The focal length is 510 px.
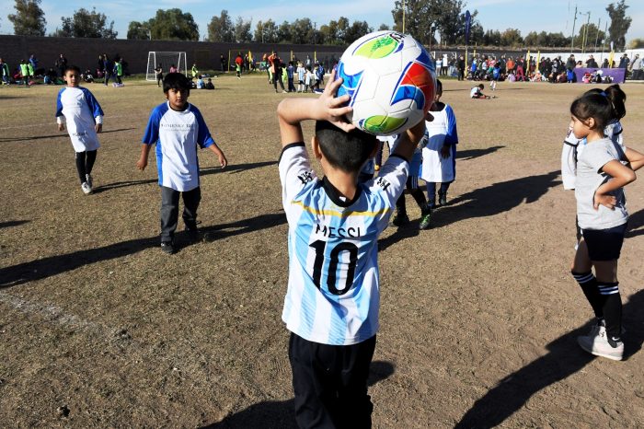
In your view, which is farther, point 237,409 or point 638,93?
point 638,93

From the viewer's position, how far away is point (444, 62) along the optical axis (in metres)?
48.4

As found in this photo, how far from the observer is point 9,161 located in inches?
432

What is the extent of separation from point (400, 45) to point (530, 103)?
79.9ft

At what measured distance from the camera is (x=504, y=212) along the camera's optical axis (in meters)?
7.74

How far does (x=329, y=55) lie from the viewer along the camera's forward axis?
209 ft

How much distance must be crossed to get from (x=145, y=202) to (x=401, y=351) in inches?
216

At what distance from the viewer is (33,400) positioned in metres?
3.43

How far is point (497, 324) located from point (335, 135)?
316cm

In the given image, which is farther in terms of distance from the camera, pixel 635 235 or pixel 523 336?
pixel 635 235

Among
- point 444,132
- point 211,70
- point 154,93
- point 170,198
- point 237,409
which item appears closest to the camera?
point 237,409

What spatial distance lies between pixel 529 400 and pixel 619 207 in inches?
63.7

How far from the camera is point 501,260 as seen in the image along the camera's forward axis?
5914 millimetres

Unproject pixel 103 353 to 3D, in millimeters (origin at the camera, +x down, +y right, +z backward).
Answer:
(1088, -1716, -3994)

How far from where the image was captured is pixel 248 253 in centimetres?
612

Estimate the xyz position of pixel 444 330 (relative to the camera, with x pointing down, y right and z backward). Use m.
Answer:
(1.00, 1.06, -4.38)

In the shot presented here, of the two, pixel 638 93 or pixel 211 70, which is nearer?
pixel 638 93

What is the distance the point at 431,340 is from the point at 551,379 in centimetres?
93

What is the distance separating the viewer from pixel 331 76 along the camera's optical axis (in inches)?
80.4

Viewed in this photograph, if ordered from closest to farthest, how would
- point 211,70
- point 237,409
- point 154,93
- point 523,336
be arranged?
point 237,409 < point 523,336 < point 154,93 < point 211,70

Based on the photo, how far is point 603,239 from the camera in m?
3.85

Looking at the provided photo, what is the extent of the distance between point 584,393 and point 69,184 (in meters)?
8.74

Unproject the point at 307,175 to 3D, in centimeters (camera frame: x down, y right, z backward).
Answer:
(-17, -6, -220)
